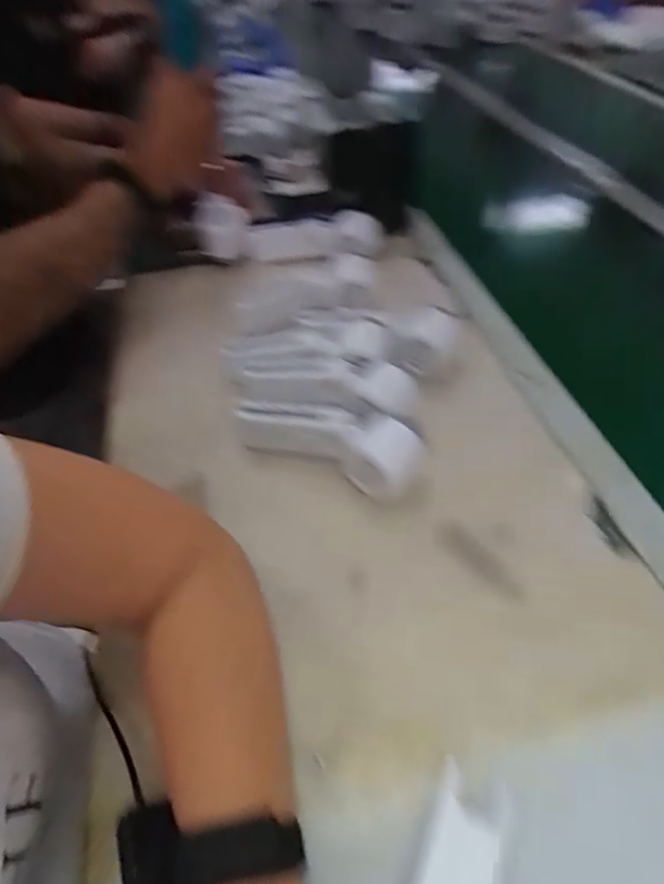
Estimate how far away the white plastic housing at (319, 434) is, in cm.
44.1
